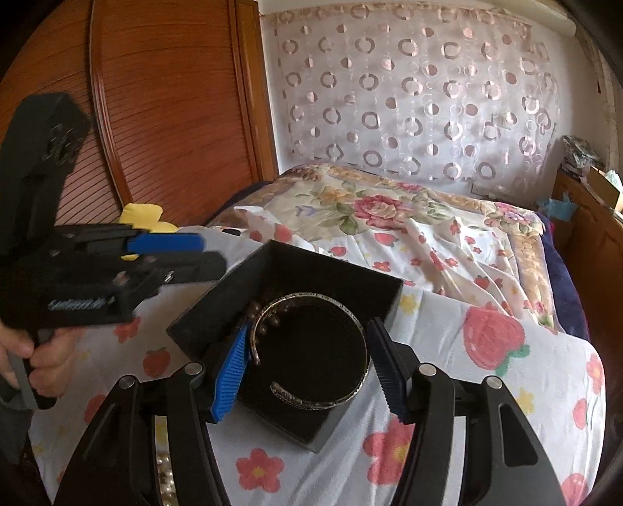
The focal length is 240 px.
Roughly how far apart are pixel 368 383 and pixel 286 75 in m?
2.191

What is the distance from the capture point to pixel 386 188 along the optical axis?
1074 mm

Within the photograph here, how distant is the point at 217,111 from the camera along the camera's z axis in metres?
0.849

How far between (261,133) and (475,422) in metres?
2.157

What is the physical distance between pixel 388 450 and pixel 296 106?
7.138ft

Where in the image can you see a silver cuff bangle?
(312,401)

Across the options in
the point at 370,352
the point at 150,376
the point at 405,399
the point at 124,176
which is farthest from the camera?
the point at 124,176

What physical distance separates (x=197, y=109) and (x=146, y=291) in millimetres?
1002

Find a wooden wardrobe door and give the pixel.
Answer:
(164, 117)

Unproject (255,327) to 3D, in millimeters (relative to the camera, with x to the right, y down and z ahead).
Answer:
(-26, 31, 109)

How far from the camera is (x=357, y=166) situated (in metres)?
1.854

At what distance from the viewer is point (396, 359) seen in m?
0.079

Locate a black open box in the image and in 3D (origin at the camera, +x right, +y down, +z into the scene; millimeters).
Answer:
(218, 308), at (-75, 37, 184)

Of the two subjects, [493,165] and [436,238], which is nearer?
[436,238]

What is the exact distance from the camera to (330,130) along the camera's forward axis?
1.750m

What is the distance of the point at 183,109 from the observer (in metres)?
0.699

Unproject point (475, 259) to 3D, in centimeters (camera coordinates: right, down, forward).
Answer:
(52.4, -0.9, 63.5)

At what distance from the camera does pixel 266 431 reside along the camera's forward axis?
0.137 meters

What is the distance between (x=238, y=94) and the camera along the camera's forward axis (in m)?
0.899

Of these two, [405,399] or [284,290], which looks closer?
[405,399]
